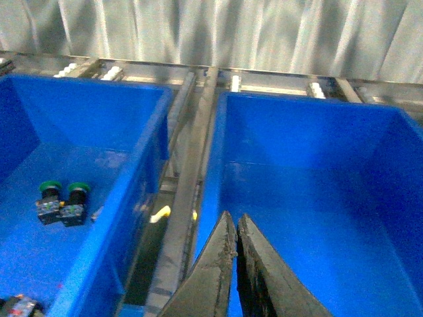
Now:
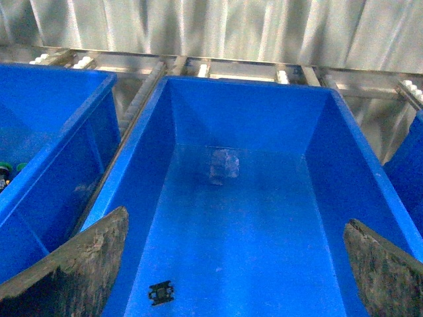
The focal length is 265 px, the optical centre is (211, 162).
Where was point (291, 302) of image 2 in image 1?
out of view
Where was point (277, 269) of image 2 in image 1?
hidden
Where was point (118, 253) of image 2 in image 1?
on the gripper
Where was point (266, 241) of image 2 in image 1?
hidden
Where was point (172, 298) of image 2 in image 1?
out of view
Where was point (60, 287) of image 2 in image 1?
on the gripper
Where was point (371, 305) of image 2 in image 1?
on the gripper
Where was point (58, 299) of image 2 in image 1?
on the gripper
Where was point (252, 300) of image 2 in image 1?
out of view
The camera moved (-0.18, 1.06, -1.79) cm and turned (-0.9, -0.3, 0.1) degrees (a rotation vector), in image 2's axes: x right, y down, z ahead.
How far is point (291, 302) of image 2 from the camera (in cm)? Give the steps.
Same point in image 1: out of view, so can't triangulate
Estimated depth: about 38.1 cm
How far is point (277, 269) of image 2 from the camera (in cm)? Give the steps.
Same point in image 1: hidden, so can't triangulate
Estimated depth: about 41.9 cm
